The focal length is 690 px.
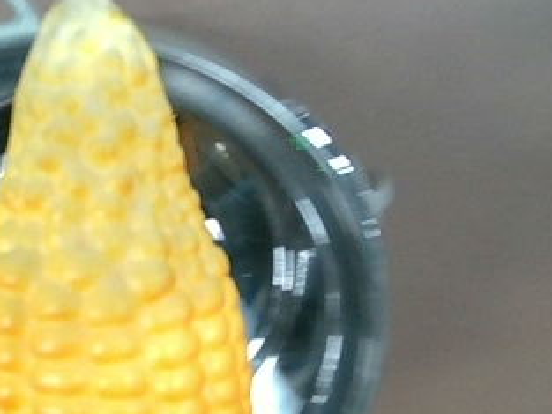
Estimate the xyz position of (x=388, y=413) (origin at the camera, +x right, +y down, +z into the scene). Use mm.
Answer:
(70, 131, 443)

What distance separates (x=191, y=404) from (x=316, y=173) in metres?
0.164

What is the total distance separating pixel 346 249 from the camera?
265 millimetres

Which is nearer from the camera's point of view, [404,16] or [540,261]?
[404,16]

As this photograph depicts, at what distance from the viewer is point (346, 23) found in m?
0.372

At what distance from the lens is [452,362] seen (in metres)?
0.440

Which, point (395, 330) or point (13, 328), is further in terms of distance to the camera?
point (395, 330)

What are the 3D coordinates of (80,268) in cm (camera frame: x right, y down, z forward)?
(-2.7, 0.8, 9.1)

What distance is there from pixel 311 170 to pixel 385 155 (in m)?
0.153

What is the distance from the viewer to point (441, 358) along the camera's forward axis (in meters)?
0.438

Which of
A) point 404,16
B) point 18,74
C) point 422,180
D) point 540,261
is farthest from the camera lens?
point 540,261

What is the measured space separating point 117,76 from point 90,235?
24 mm

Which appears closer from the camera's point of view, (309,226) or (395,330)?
(309,226)

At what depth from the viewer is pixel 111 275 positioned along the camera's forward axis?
0.092 m

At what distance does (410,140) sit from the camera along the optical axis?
0.396m

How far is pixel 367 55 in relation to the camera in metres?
0.379

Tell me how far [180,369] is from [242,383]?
0.045 ft

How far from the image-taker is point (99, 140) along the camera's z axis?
0.312ft

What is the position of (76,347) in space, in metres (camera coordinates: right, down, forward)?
(-0.027, 0.019, 0.089)

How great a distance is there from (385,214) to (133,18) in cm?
17.9

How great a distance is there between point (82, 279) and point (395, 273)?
1.121 ft

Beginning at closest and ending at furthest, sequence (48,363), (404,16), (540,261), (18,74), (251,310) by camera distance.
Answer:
(48,363), (18,74), (251,310), (404,16), (540,261)

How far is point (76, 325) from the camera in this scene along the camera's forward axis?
89 mm
